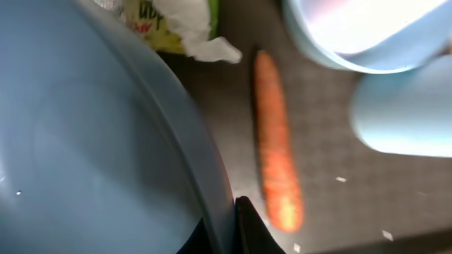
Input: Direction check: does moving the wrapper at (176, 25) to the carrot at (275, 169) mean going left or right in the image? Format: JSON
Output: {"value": "right"}
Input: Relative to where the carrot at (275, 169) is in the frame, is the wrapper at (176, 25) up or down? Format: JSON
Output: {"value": "up"}
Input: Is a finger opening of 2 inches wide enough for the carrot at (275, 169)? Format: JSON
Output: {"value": true}
